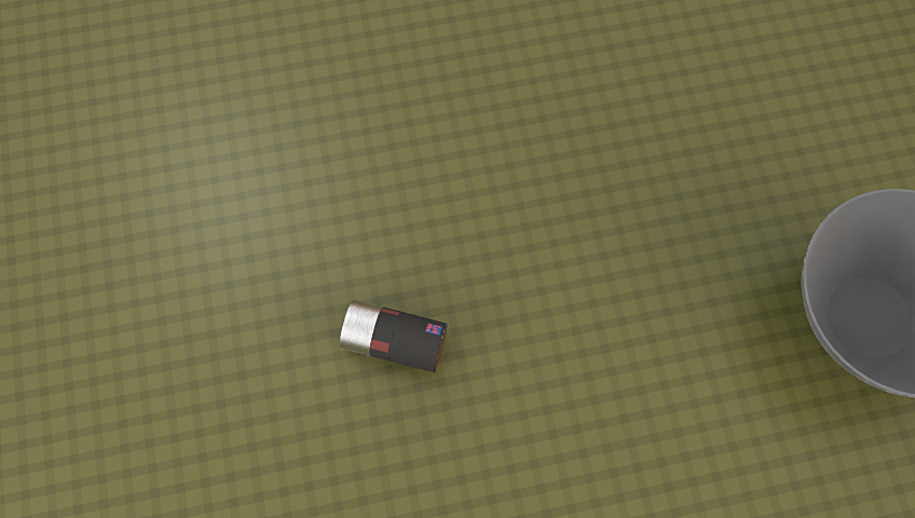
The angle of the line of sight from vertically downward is 19°.
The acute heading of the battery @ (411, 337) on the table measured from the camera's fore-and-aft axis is 77°.
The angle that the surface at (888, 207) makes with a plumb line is 23°.
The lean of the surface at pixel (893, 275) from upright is 41°.
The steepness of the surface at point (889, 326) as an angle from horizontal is 0°.
